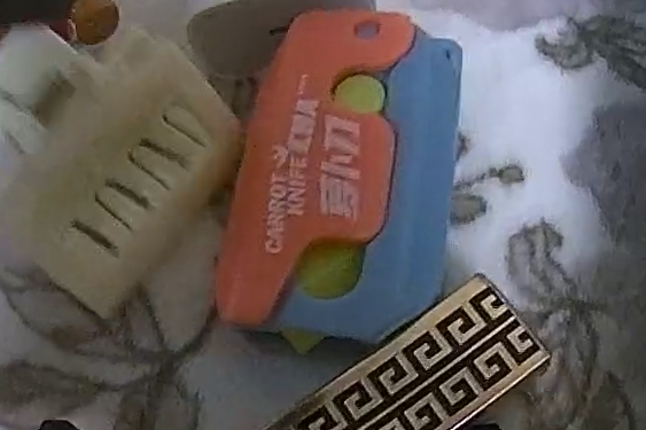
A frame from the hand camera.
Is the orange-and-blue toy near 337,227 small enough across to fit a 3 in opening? Yes
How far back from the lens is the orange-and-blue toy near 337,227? 4.9 in
